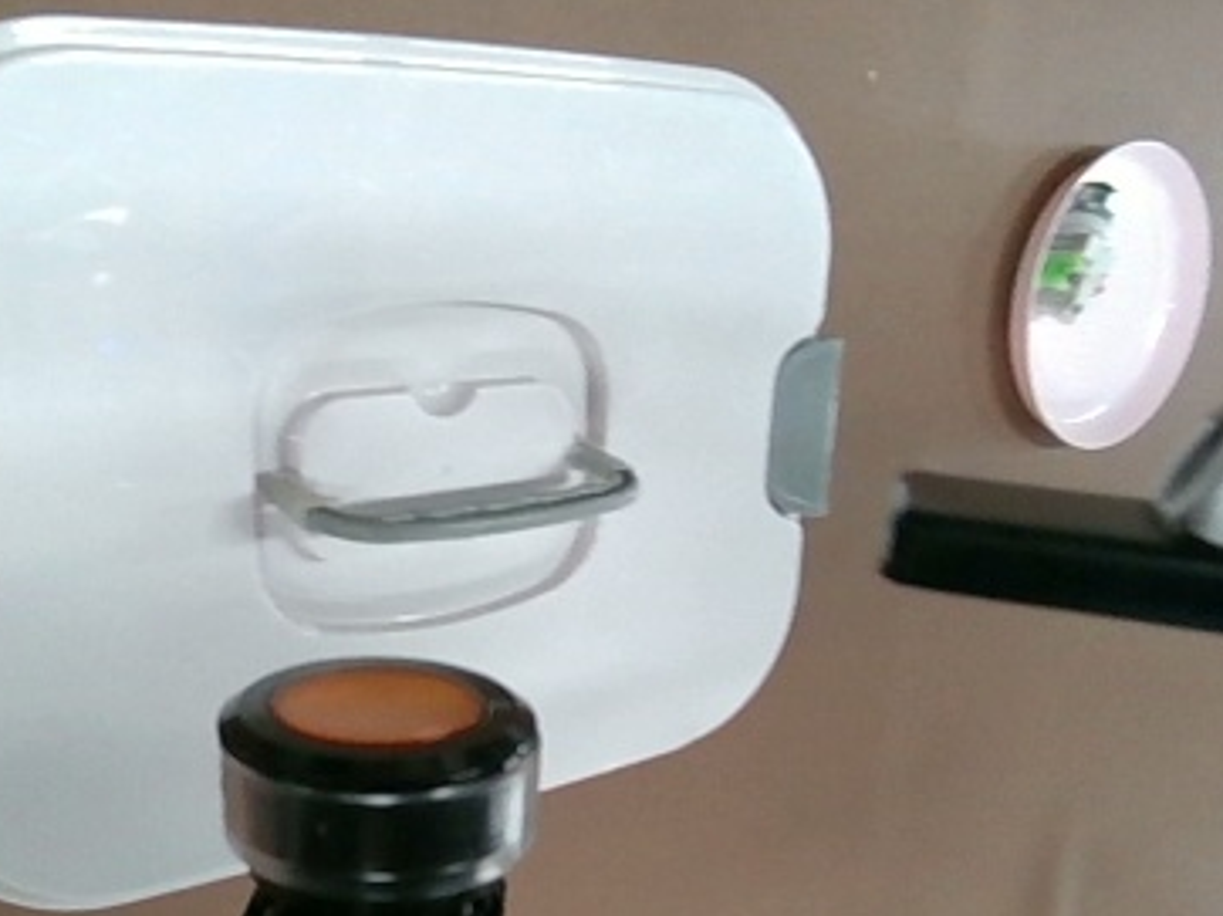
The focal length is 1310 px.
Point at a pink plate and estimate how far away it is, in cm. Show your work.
Position in the image: (1099, 359)
Edges: (1062, 438), (1161, 143)
Size in the image = √((1161 - 1062)² + (438 - 143)²) = 311 px
Physical size ≈ 18.2 cm
Distance = focal length · physical size / size in the image = 1310 · 18.2 / 311 = 76.7 cm
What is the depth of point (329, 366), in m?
0.367
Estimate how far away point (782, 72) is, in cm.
62.7
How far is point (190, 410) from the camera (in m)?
0.346
